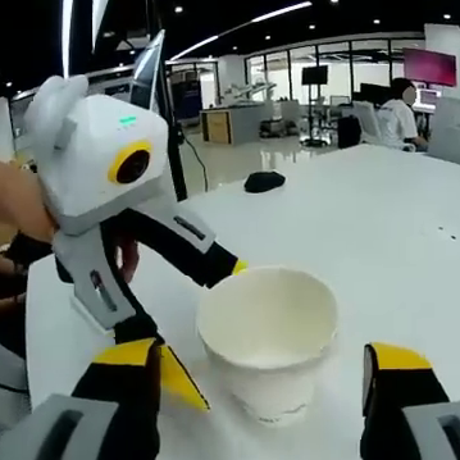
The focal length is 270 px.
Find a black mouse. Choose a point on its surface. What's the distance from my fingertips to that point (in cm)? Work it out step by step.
Where the fingertips would meet: pixel (282, 324), depth ≈ 12.8 cm
Black mouse: pixel (260, 181), depth ≈ 61.8 cm
Ahead = object depth − fingertip depth = 61.8 − 12.8 = 49.0 cm
Right of the fingertips ≈ -1.0 cm
Down from the fingertips ≈ -13.2 cm
Distance = √(ahead² + right² + down²) = √(49.0² + (-1.0)² + (-13.2)²) = 50.8 cm
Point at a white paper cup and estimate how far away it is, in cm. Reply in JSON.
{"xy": [268, 320], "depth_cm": 14.1}
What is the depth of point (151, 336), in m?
0.135
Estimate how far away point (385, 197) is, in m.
0.541
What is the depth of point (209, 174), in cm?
337.3
